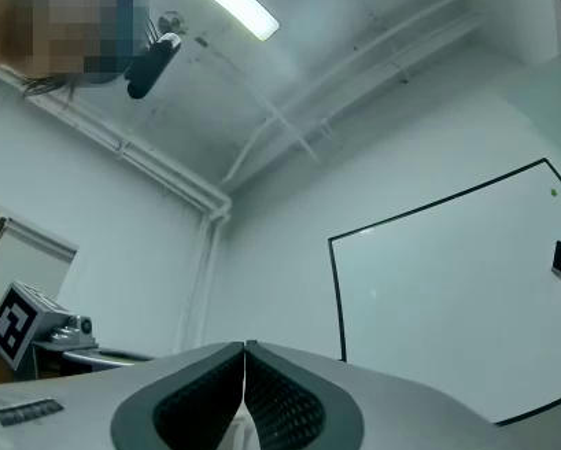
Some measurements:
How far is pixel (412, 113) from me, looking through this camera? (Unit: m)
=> 1.53 m.
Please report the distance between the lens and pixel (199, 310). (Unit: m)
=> 1.65 m.
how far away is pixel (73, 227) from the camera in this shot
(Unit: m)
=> 1.10 m.
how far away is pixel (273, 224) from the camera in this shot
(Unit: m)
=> 2.01 m.
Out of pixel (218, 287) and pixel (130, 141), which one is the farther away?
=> Pixel (218, 287).
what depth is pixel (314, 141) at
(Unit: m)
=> 2.23 m.
